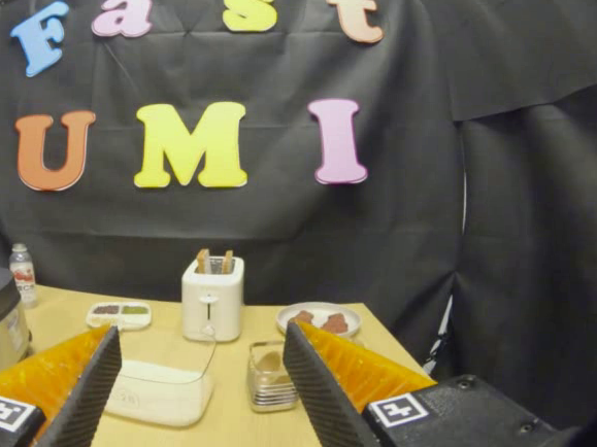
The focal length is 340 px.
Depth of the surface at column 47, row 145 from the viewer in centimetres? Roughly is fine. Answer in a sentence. From the lens, the surface at column 47, row 145 is about 81 cm away.
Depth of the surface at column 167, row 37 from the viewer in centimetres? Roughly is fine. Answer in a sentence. From the lens, the surface at column 167, row 37 is about 91 cm away.
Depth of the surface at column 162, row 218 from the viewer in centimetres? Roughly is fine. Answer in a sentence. From the lens, the surface at column 162, row 218 is about 96 cm away.
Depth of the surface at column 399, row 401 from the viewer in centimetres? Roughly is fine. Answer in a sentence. From the lens, the surface at column 399, row 401 is about 8 cm away.
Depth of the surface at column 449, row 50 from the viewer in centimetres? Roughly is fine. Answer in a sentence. From the lens, the surface at column 449, row 50 is about 102 cm away.
